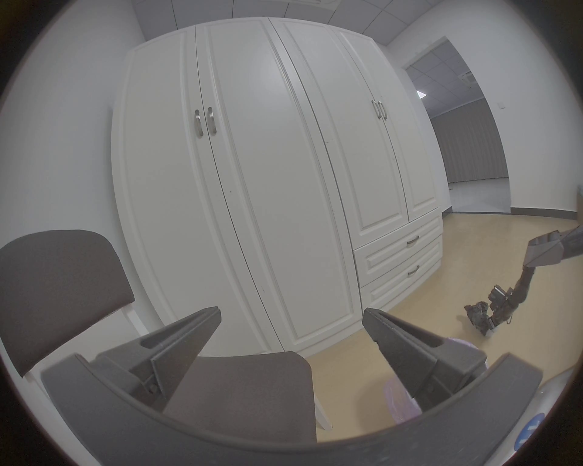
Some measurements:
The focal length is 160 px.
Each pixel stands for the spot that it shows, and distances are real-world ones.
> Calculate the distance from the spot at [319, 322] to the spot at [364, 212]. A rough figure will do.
Roughly 20 inches in a straight line.
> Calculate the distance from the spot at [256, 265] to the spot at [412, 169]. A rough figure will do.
Roughly 36 inches in a straight line.
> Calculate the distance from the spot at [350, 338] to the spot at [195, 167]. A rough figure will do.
Roughly 38 inches in a straight line.
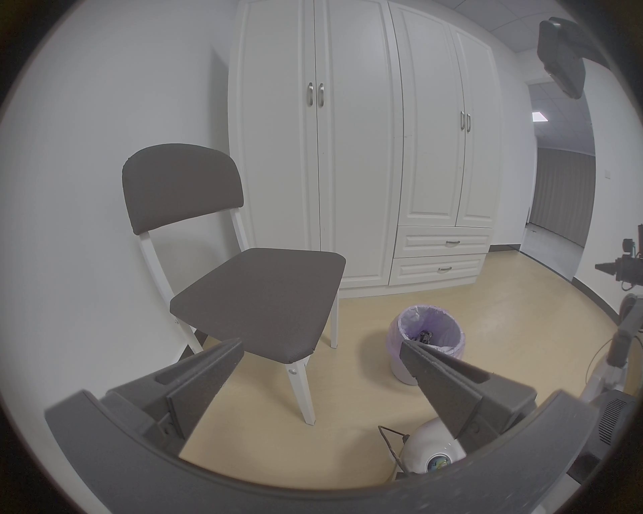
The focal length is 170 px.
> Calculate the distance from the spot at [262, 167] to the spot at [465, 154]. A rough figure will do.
Roughly 42 inches in a straight line.
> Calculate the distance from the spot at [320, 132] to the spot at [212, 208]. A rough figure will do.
Roughly 21 inches in a straight line.
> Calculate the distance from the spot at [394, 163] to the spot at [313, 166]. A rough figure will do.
Roughly 15 inches in a straight line.
